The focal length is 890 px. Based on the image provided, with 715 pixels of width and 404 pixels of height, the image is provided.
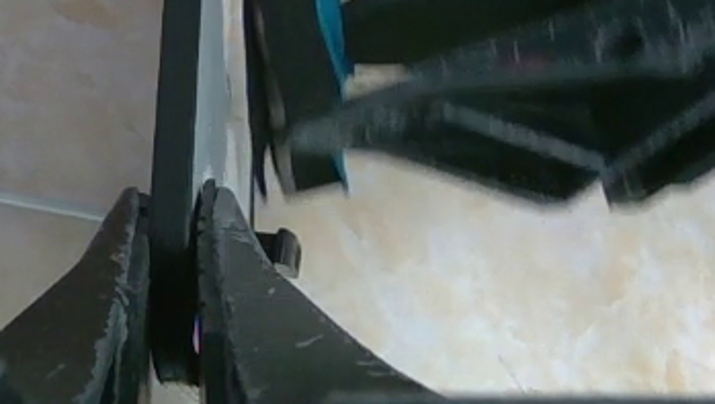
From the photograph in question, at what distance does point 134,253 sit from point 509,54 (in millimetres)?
117

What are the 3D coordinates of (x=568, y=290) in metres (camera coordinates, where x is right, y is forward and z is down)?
(0.095, 0.451, 0.040)

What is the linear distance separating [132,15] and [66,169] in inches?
2.90

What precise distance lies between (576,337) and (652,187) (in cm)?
21.6

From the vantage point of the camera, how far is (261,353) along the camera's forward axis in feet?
0.259

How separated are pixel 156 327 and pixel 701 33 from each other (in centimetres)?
12.5

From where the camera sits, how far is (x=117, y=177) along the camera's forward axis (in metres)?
0.324

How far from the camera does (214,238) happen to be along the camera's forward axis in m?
0.115

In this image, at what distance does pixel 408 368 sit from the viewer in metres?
0.082

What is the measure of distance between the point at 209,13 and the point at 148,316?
47 mm

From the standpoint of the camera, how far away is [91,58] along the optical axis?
329 mm

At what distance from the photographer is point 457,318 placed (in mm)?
406

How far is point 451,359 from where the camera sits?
0.398 meters

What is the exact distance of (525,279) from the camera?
0.436 meters

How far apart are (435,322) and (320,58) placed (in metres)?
0.206

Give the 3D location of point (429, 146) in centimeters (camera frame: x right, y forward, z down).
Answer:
(1.7, 23.5, -1.5)

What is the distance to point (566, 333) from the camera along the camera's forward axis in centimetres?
44.3

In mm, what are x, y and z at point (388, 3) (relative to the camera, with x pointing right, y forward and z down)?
(7, 227, -51)
